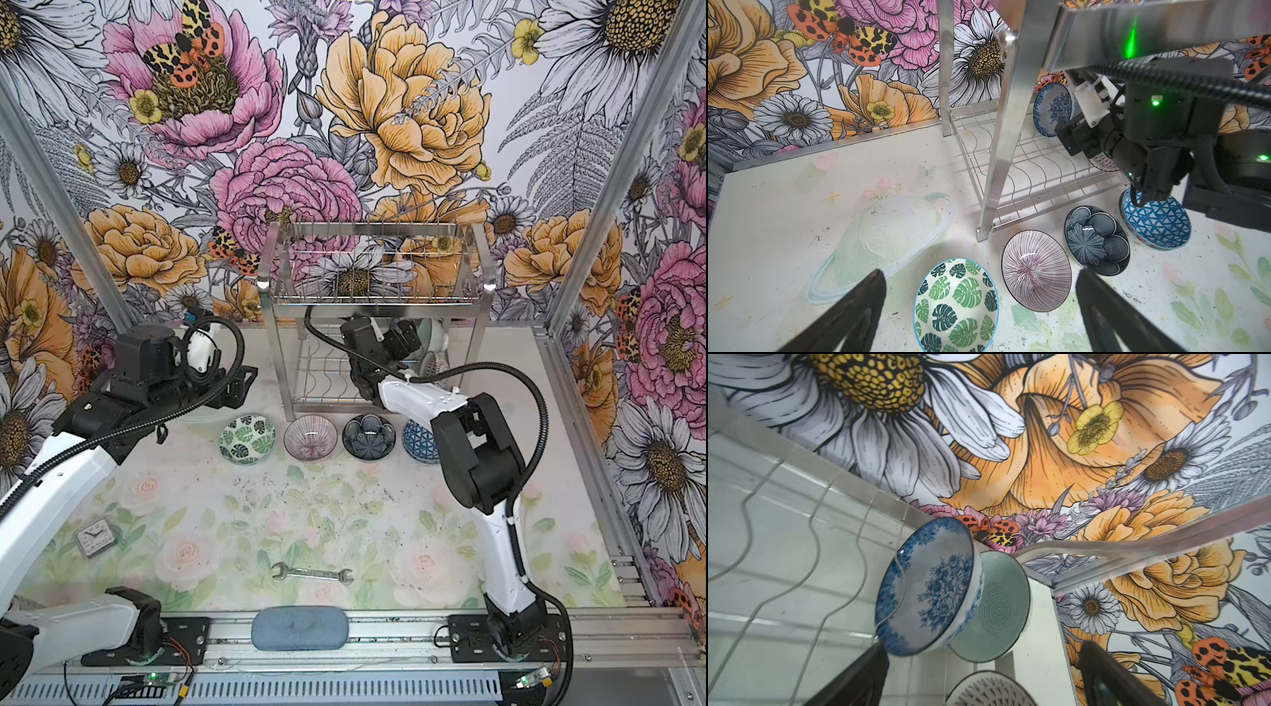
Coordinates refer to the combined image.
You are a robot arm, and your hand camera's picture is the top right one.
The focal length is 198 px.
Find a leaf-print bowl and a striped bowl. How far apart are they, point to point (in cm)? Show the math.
Leaf-print bowl: pixel (956, 304), depth ≈ 32.5 cm
Striped bowl: pixel (1037, 272), depth ≈ 35.4 cm
Difference across the image ≈ 14.6 cm
Depth difference = 35.4 − 32.5 = 2.9 cm
Straight-line distance = √(difference across the image² + depth difference²) = √(14.6² + 2.9²) = 14.9 cm
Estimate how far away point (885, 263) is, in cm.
35.6
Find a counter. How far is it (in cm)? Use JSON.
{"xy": [784, 213], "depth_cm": 38.5}
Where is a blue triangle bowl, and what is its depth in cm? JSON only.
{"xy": [1159, 222], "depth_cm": 39.8}
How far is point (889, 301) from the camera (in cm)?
32.8
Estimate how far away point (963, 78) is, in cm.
50.4
